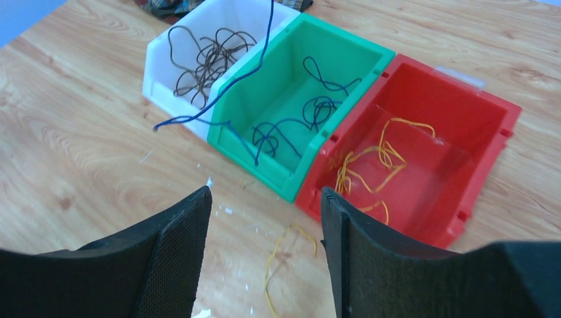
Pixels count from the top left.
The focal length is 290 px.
### If the photo were rotated a quarter turn counterclockwise, would the plaid cloth at (170, 14) end up nearer the top or bottom?
bottom

### In a horizontally flipped print of this photo, which half, left or right, should you tell a friend to check for the part of the red plastic bin at (429, 195)?
left

### Nudging the red plastic bin at (429, 195) so it sits nearer the image's vertical centre line means moving it which way, left or right?
left

